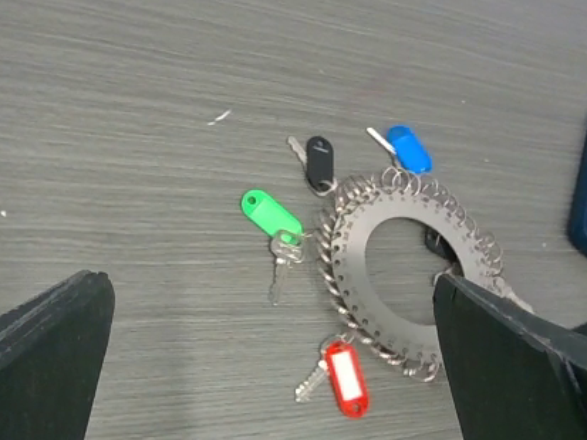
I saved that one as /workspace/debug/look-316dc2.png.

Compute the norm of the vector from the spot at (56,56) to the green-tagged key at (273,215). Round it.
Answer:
18 cm
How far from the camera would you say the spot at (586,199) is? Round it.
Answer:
52 cm
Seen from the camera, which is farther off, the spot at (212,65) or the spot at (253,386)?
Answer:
the spot at (212,65)
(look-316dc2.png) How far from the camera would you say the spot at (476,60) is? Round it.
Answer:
57 cm
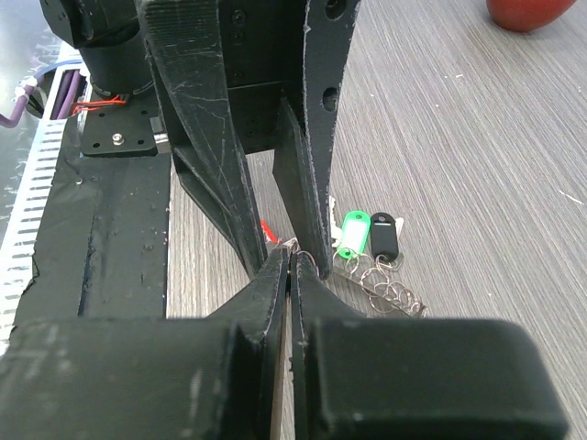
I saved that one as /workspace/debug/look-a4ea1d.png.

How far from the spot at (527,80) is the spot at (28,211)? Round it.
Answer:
54 cm
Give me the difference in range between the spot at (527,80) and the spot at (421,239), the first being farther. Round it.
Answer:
12 cm
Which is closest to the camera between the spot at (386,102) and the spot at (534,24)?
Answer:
the spot at (386,102)
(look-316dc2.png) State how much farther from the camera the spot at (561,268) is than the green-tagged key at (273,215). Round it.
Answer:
11 cm
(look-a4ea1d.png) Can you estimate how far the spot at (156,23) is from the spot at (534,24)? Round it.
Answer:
53 cm
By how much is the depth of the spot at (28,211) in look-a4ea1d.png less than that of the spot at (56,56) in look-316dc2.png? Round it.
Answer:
7 cm
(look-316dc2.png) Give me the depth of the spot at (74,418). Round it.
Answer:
12 cm
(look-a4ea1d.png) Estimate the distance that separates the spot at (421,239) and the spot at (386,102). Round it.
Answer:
17 cm
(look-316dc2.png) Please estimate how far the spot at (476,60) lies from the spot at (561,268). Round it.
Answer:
22 cm
